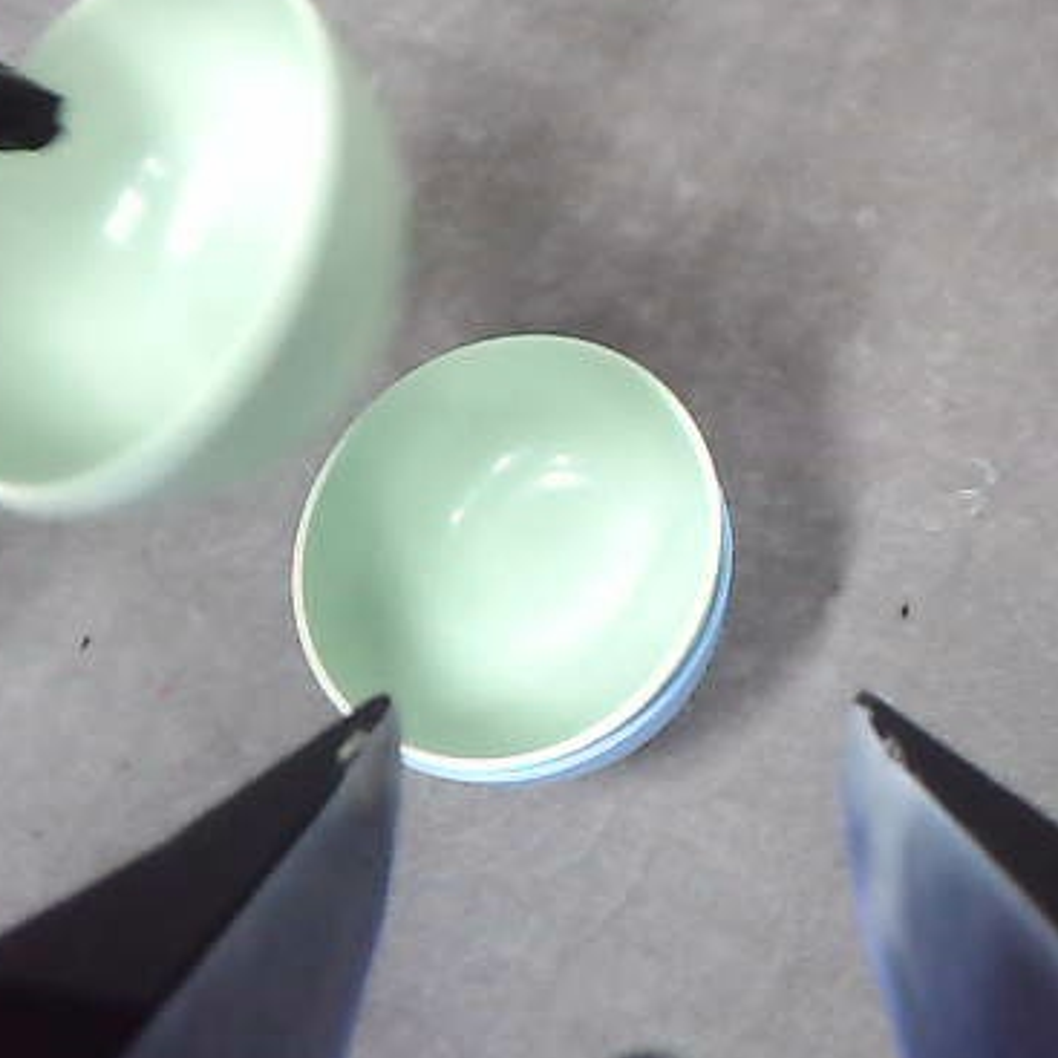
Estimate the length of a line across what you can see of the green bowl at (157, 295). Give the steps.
True size ≈ 14.9 cm
Edge pixels: (20, 509), (318, 15)
Apparent size = √((318 - 20)² + (509 - 15)²) = 577 px
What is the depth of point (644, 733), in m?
0.373
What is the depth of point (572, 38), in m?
0.589
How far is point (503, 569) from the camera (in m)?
0.442
